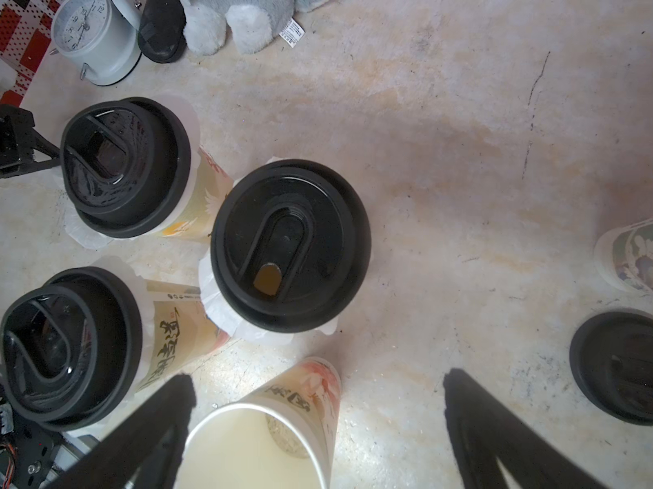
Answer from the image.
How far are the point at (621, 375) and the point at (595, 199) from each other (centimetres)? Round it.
Approximately 16 centimetres.
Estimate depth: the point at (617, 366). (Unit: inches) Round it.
Approximately 10 inches.
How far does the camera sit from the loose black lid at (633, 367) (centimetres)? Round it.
Approximately 25 centimetres.
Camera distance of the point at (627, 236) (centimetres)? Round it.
Approximately 25 centimetres.
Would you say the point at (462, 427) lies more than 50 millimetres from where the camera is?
Yes.
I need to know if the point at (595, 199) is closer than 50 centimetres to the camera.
Yes.
